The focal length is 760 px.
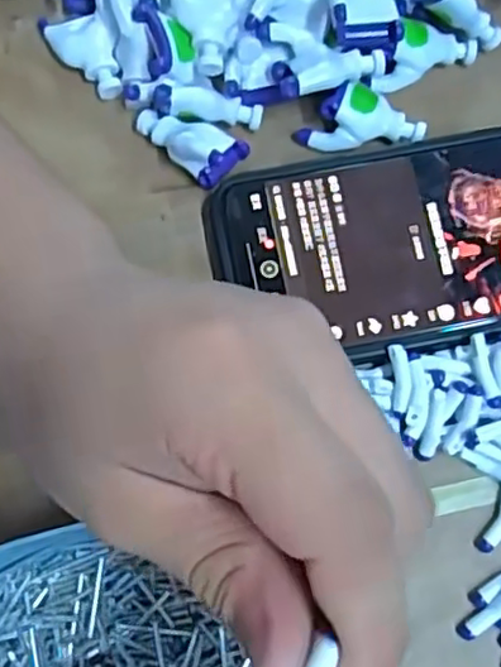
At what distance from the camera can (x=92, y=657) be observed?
0.780 feet

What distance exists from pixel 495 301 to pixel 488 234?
0.03 m

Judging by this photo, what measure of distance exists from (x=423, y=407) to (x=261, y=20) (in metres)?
0.16

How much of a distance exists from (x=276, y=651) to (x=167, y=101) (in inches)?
8.51

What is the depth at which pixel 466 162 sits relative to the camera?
28.5 centimetres

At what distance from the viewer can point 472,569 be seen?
0.838 feet

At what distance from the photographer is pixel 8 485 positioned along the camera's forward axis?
263 millimetres

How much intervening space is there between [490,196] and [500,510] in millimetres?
115

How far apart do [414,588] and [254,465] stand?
0.15 metres

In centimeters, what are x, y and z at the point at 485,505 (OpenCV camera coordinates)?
(8.3, 6.1, 26.2)

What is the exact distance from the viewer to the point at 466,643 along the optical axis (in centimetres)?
24.9

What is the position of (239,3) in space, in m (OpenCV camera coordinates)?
(-0.004, -0.126, 0.292)

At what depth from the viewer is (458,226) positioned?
0.28m

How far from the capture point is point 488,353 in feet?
0.86

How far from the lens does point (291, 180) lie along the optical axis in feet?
0.93

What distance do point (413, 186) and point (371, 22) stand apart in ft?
0.22

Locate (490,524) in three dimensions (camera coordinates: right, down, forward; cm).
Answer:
(8.3, 6.7, 25.8)

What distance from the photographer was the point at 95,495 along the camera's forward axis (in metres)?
0.16
